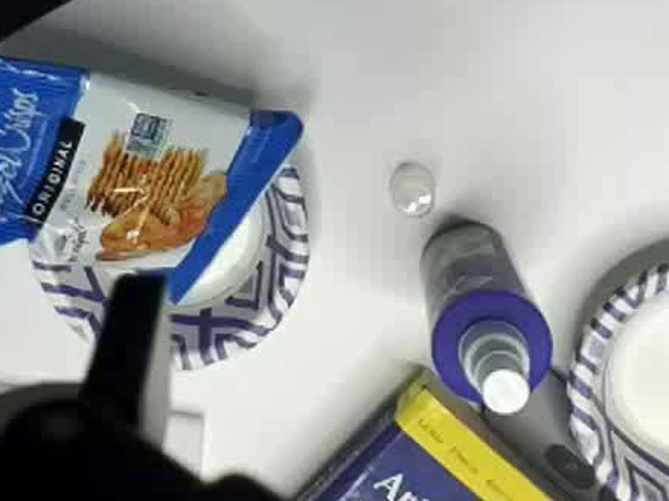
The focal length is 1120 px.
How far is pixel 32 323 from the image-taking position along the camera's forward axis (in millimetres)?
642

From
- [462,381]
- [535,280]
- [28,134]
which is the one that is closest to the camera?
[462,381]

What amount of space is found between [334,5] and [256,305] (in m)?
0.167

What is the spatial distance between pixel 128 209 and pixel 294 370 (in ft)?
0.457

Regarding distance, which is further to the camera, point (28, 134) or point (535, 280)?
point (535, 280)

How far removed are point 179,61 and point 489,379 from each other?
0.262 meters

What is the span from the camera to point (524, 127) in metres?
0.601

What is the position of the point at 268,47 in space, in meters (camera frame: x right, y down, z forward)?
(-0.036, -0.109, 0.597)

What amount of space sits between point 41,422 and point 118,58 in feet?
1.677

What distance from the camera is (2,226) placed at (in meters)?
0.566

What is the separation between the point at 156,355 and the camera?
13.8 centimetres

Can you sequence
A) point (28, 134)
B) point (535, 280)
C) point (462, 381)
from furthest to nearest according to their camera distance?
1. point (535, 280)
2. point (28, 134)
3. point (462, 381)

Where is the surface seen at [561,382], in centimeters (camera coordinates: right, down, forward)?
(12.4, 7.2, 62.9)

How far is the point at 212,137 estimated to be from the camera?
556 millimetres

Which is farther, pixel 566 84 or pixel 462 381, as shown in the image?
pixel 566 84

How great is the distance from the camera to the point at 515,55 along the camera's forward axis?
1.942 ft

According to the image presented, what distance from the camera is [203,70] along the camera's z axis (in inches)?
23.67

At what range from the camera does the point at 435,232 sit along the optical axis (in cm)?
61.6

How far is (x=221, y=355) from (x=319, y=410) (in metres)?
0.072

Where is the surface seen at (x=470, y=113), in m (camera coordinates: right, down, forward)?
(0.072, -0.074, 0.600)

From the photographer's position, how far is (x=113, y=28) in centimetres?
59.7

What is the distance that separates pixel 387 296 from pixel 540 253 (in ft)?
0.281
